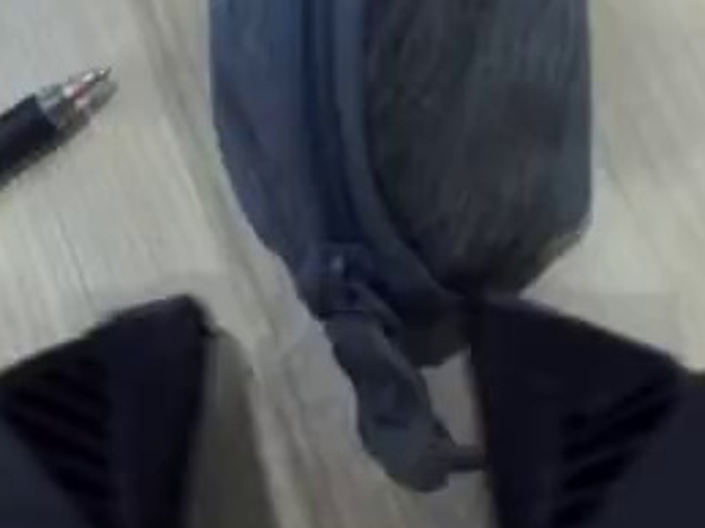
Find out if the point at x=431, y=142 is farther than 0.074 m from the camera
(Y/N)
Answer:
Y.
For this photo, is the point at x=477, y=493 or the point at x=270, y=99 closer to the camera?
Answer:
The point at x=270, y=99.
So how far is the point at x=700, y=123 from the point at x=436, y=363, in m? Round it.
Answer:
0.08 m.
Pick the nearer of the point at x=412, y=93 and the point at x=436, y=363.
Answer:
The point at x=412, y=93.
Estimate the distance from the camera to the point at x=700, y=123. In m, please. Round it.
Answer:
0.23 m.
What depth does the camera see the point at x=458, y=366 at, in m? Round it.
Answer:
0.22 m.
